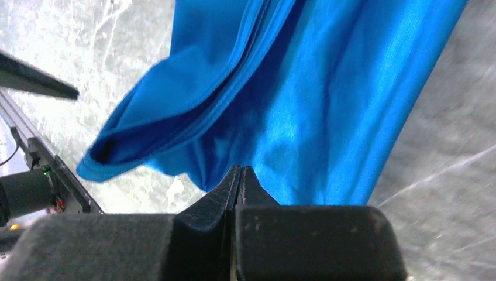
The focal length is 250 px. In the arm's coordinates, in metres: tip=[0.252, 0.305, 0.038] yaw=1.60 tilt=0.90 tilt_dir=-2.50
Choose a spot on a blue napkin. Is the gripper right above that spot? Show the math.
Blue napkin: pixel (279, 93)
Where the gripper would land: (265, 162)
Error right in the image ~ 0.010 m
Error up in the image ~ 0.045 m
Image right, in the arm's axes = (cos(yaw), sin(yaw)) = (cos(1.60), sin(1.60)) = (-0.029, 1.000)
Image up, in the arm's axes = (-sin(yaw), cos(yaw)) = (-1.000, -0.029)
Move = error right * image right + error up * image up = 0.010 * (-0.029, 1.000) + 0.045 * (-1.000, -0.029) = (-0.045, 0.009) m
New position = tip + move = (0.252, 0.305) + (-0.045, 0.009) = (0.207, 0.314) m
Length of the move = sqrt((-0.045)**2 + 0.009**2) = 0.046 m
Lined up (within 0.02 m)? 0.046 >= 0.02, so no
